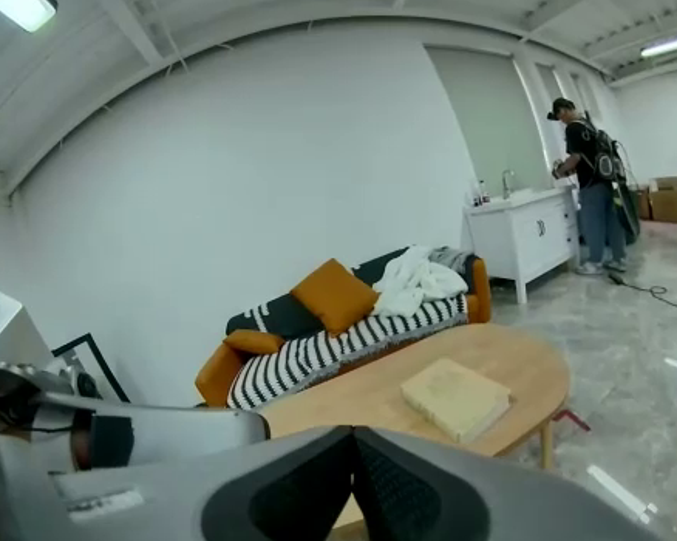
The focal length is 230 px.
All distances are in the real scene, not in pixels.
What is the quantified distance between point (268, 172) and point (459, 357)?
5.250 ft

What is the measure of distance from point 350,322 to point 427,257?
2.073 feet

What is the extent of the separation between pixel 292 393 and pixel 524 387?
964 mm

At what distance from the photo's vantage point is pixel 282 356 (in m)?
1.238

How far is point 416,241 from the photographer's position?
178.8 centimetres

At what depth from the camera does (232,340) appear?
53.98 inches

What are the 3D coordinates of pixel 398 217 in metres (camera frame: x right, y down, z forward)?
(0.446, -0.412, 1.753)

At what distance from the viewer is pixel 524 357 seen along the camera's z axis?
1.584ft

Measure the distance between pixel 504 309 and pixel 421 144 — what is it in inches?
57.24

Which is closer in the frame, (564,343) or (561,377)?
(561,377)

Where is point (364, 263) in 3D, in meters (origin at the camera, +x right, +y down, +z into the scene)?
(0.185, -0.053, 1.707)

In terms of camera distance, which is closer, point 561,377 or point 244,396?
point 561,377

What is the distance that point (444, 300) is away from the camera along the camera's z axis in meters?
1.191

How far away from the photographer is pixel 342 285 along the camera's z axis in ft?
4.749

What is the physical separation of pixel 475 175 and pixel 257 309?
83.63 inches

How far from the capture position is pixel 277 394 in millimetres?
1019

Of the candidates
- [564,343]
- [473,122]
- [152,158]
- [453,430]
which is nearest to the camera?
[453,430]

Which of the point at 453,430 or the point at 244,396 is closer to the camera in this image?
the point at 453,430

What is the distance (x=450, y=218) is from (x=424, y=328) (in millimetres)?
1135

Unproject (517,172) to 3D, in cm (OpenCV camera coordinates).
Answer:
(180.2, -108.0, 201.4)

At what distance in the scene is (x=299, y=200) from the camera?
163.2 cm

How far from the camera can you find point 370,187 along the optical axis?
1708 millimetres

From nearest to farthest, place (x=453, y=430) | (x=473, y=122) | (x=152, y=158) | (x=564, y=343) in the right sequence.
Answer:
(x=453, y=430) → (x=564, y=343) → (x=152, y=158) → (x=473, y=122)
